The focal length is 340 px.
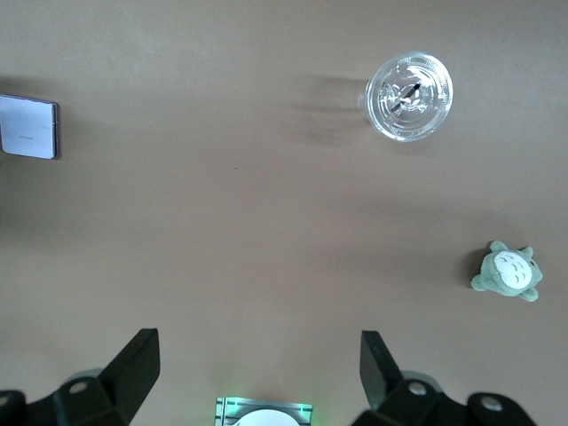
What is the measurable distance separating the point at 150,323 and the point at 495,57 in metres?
0.73

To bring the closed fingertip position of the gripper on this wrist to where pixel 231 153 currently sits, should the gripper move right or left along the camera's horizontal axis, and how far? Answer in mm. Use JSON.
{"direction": "left", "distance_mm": 77}

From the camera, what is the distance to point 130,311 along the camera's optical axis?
0.63 m

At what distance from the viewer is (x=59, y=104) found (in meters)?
0.52

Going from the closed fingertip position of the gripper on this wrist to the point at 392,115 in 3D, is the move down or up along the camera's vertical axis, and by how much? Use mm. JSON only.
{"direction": "up", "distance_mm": 175}

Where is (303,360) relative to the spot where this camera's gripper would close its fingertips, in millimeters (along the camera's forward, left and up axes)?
(502, -45, -225)

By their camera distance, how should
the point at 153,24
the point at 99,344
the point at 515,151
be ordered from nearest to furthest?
the point at 153,24 < the point at 515,151 < the point at 99,344

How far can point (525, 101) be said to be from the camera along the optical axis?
1.744ft

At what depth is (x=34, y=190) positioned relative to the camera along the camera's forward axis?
0.56 m

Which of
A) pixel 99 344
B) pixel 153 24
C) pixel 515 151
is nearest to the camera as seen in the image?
pixel 153 24

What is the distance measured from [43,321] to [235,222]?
1.355ft

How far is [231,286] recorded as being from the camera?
61.5 centimetres

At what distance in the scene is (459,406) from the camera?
4.07 inches

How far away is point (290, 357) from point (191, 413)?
0.24m

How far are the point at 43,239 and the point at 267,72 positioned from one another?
18.45 inches

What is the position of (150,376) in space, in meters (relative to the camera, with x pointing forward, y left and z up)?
(0.142, 0.057, -0.068)

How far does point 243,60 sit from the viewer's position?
1.663ft

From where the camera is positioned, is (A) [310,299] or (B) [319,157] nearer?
(B) [319,157]

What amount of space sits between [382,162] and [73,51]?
0.50m

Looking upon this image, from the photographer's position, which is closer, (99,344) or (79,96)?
(79,96)

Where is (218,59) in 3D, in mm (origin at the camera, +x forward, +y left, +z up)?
(505, 100, 230)

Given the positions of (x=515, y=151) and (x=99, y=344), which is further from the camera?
(x=99, y=344)

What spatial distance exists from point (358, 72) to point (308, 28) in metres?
0.10

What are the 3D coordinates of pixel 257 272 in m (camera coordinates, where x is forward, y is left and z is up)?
(0.608, 0.050, -0.102)

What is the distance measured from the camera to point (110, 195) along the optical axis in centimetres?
56.2

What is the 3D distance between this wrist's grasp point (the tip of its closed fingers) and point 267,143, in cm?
41.7

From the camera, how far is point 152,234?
0.58 m
